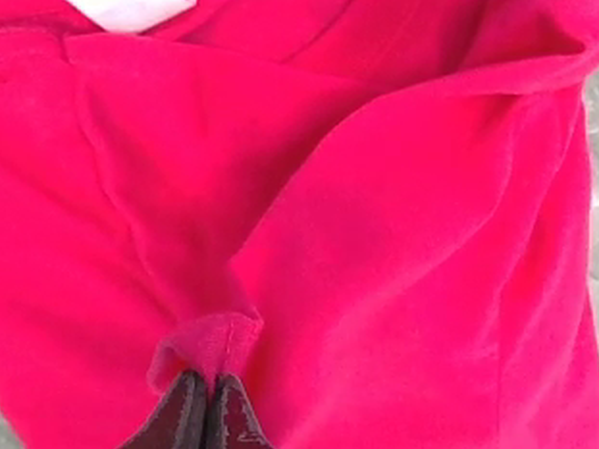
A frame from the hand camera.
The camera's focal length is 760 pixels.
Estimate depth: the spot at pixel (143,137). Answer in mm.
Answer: Approx. 234 mm
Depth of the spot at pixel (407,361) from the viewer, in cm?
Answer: Approx. 25.1 cm
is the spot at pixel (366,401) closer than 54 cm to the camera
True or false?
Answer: True
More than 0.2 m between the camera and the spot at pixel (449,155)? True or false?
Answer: True
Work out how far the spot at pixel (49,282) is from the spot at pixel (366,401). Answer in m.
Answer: Approx. 0.111 m
